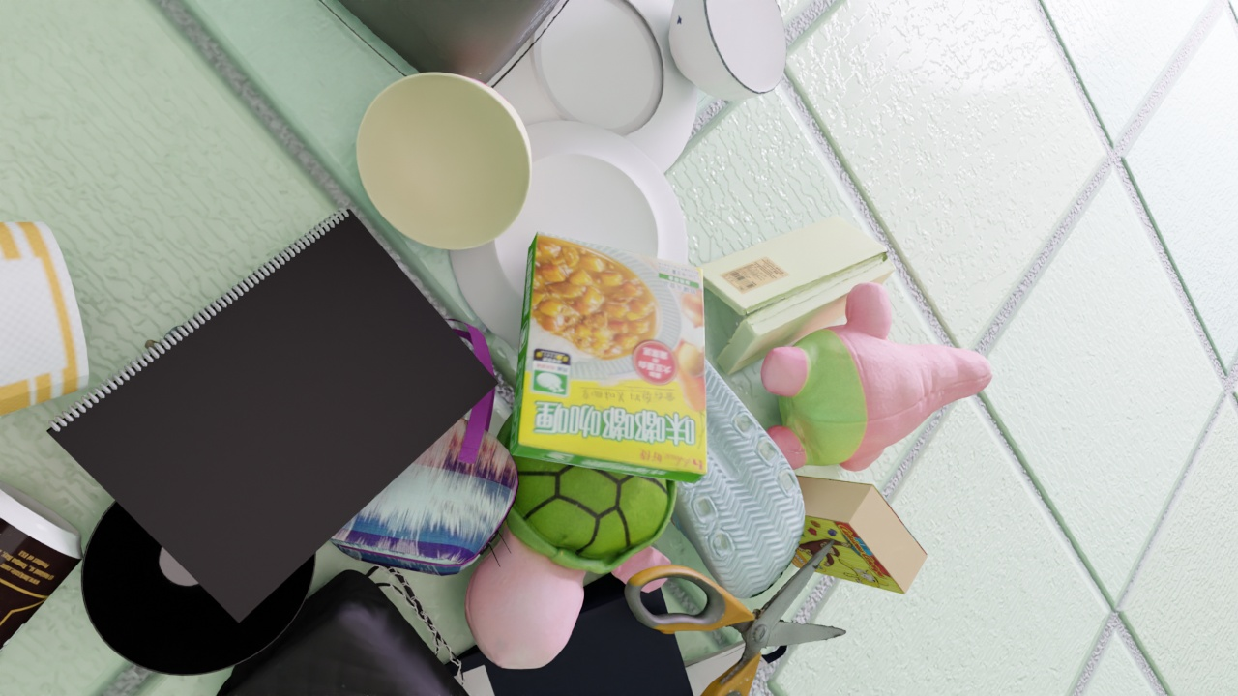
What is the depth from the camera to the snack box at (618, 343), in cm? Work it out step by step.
Edge pixels: (607, 248), (607, 471)
Actual span across the line of sight ~ 15.6 cm
Span in pixels = 471 - 248 = 223 px
Focal length ~ 890 px
Depth = focal length * actual span / span in pixels = 890 * 15.6 / 223 = 62.3 cm
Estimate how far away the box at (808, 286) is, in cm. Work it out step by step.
Edge pixels: (706, 338), (885, 249)
Actual span across the line of sight ~ 18.0 cm
Span in pixels = sqrt((885 - 706)**2 + (338 - 249)**2) = 200 px
Depth = focal length * actual span / span in pixels = 890 * 18.0 / 200 = 80.1 cm
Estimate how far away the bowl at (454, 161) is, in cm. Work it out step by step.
Edge pixels: (442, 73), (442, 250)
Actual span across the line of sight ~ 12.2 cm
Span in pixels = 250 - 73 = 177 px
Depth = focal length * actual span / span in pixels = 890 * 12.2 / 177 = 61.3 cm
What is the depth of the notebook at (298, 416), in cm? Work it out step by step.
Edge pixels: (144, 530), (415, 283)
Actual span across the line of sight ~ 21.9 cm
Span in pixels = sqrt((415 - 144)**2 + (530 - 283)**2) = 367 px
Depth = focal length * actual span / span in pixels = 890 * 21.9 / 367 = 53.1 cm
